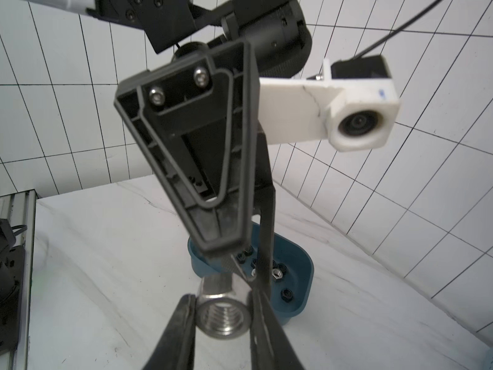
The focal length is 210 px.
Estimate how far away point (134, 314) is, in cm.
36.8
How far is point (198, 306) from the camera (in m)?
0.08
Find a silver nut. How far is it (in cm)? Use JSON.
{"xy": [225, 316], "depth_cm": 9.1}
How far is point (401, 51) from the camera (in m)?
0.44
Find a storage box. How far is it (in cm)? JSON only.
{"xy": [298, 266], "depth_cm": 46.9}
